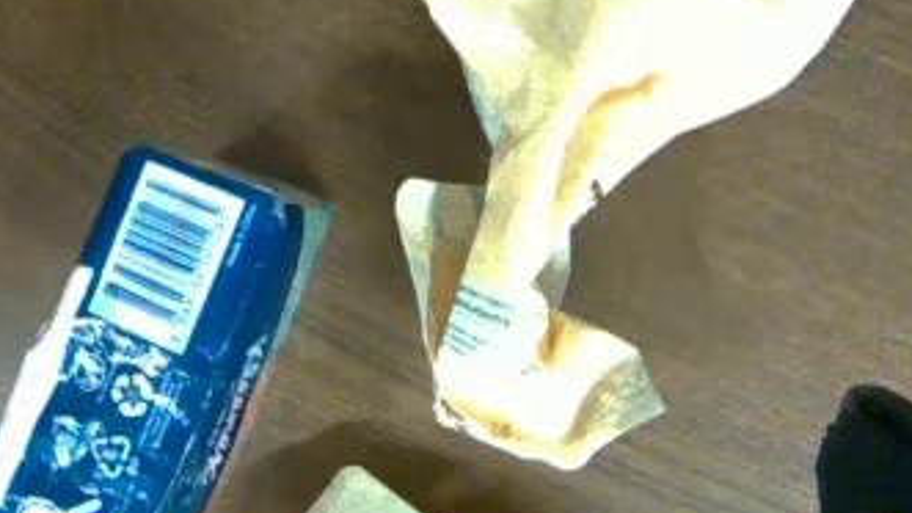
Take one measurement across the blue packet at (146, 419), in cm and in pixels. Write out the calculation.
True span ≈ 6.4 cm
Endpoints: (23, 370), (230, 453)
Span in pixels = √((230 − 23)² + (453 − 370)²) = 223 px
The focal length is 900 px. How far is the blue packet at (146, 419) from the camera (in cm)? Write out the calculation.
Distance from the camera = focal length × true span ÷ span in pixels = 900 × 6.4 ÷ 223 = 25.8 cm
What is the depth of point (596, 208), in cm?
31.1
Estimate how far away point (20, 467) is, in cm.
24.9
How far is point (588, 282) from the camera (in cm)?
30.8
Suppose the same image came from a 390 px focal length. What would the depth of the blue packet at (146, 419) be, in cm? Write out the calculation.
Distance from the camera = focal length × true span ÷ span in pixels = 390 × 6.4 ÷ 223 = 11.2 cm
